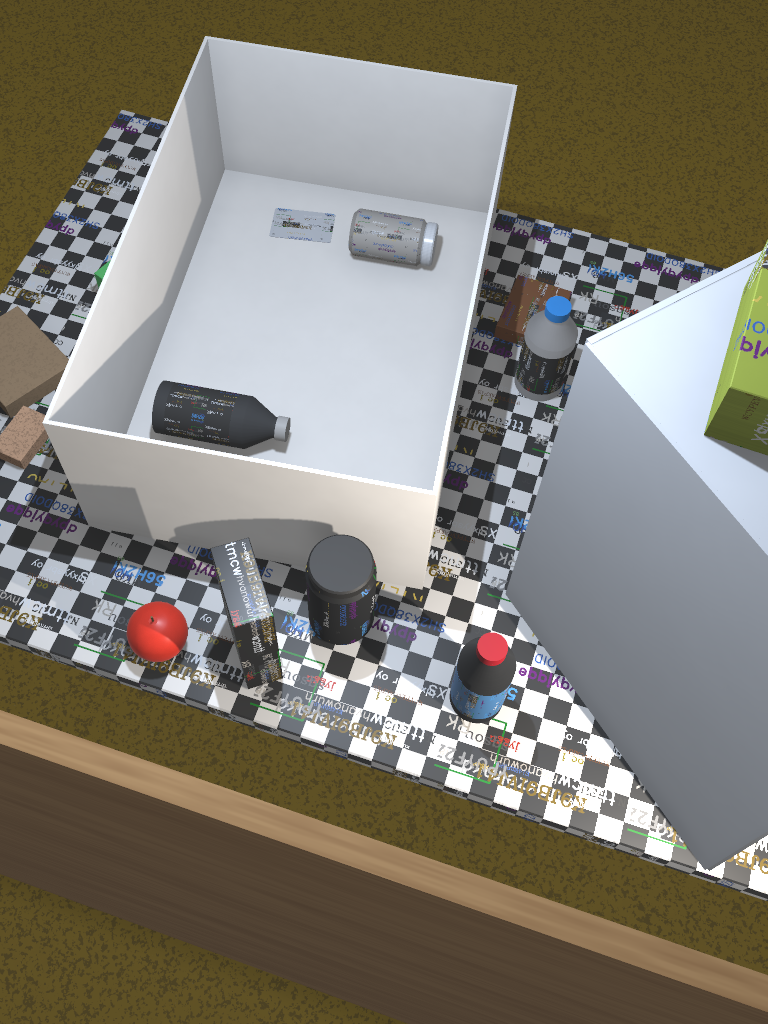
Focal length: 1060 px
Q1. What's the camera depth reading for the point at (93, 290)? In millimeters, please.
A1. 1425 mm, roughly.

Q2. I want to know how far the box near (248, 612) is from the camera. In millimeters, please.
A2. Estimated at 1019 mm.

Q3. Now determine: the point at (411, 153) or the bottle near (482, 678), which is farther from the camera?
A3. Looks like the point at (411, 153).

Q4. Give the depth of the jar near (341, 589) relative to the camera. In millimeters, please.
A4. It's 1074 mm away.

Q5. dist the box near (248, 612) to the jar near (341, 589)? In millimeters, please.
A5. About 105 mm, straight-line.

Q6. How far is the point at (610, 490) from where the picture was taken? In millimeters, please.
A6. Approximately 891 mm.

